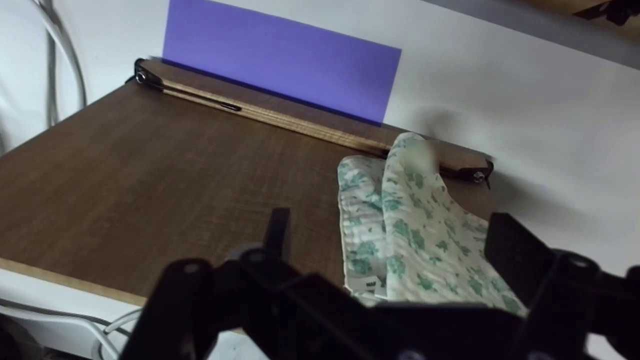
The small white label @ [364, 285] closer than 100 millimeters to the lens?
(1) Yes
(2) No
2

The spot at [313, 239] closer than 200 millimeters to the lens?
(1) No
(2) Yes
1

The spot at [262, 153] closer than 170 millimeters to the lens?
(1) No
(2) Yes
1

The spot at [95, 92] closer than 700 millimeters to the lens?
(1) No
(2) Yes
2

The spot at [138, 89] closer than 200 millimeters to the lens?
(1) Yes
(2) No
2

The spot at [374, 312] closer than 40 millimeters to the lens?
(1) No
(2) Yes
1

